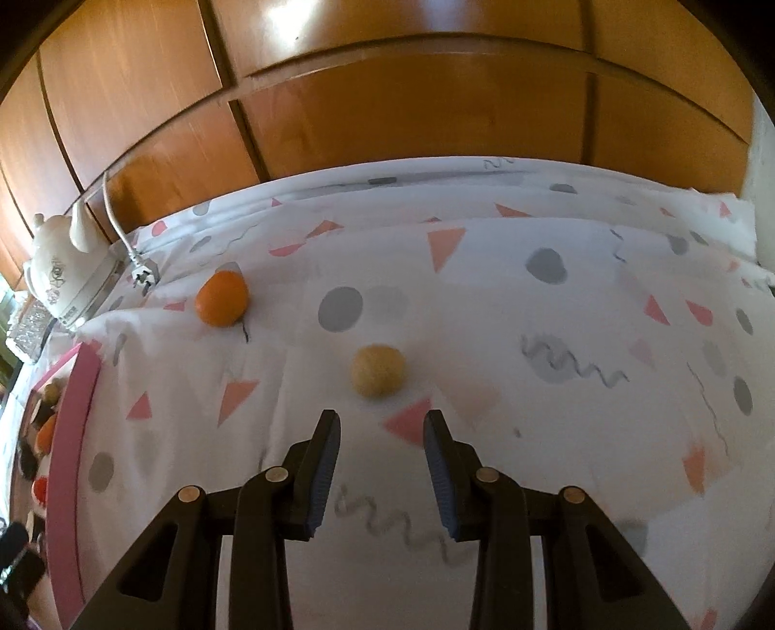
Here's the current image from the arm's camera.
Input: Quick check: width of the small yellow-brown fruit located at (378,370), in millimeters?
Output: Around 25 mm, I'd say.
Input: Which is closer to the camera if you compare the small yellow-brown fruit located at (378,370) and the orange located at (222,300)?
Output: The small yellow-brown fruit sits closer.
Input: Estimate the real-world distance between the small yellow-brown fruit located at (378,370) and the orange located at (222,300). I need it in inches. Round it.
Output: Estimated: 5 in.
